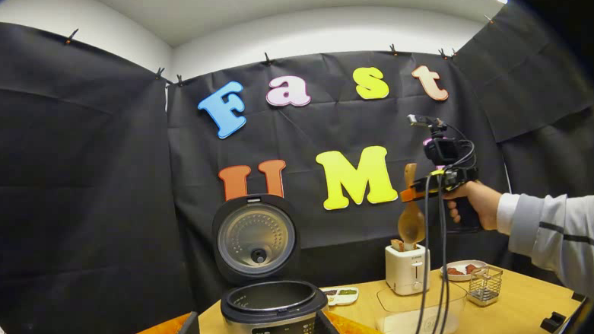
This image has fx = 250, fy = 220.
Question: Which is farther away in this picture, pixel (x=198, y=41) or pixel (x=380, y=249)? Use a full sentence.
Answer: Checking pixel (x=198, y=41) against pixel (x=380, y=249), the farther from the camera turns out to be pixel (x=198, y=41).

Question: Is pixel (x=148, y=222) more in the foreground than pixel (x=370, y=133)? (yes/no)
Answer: Yes.

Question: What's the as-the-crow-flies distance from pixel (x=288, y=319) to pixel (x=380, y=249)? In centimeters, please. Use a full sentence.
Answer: The distance separating pixel (x=288, y=319) and pixel (x=380, y=249) is roughly 71.2 cm.

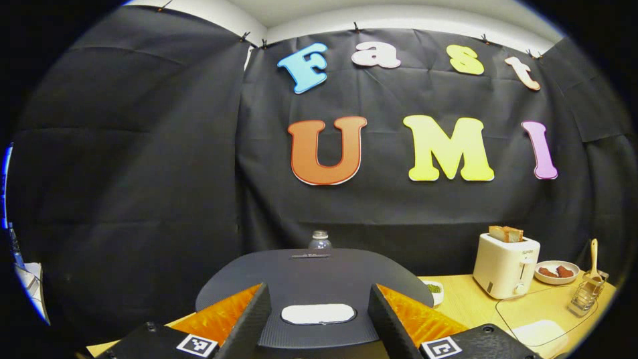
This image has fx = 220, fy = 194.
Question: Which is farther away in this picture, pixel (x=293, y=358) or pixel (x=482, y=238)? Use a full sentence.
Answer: Checking pixel (x=293, y=358) against pixel (x=482, y=238), the farther from the camera turns out to be pixel (x=482, y=238).

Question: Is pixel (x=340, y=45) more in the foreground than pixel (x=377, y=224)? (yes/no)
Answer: No.

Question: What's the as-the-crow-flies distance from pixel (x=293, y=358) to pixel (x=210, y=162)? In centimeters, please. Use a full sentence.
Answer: The distance separating pixel (x=293, y=358) and pixel (x=210, y=162) is roughly 87.5 cm.

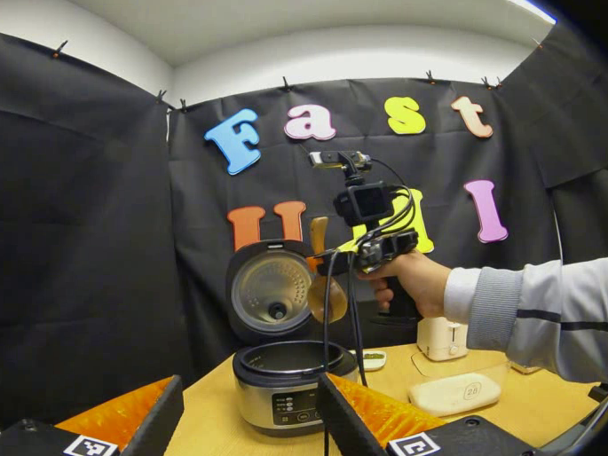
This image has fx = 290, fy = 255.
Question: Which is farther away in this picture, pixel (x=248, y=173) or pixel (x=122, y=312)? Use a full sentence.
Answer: Checking pixel (x=248, y=173) against pixel (x=122, y=312), the farther from the camera turns out to be pixel (x=248, y=173).

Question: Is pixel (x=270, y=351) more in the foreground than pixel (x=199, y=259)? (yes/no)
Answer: Yes.

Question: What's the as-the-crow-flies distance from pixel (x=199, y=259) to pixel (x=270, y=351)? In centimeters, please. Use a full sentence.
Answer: The distance separating pixel (x=199, y=259) and pixel (x=270, y=351) is roughly 67.2 cm.

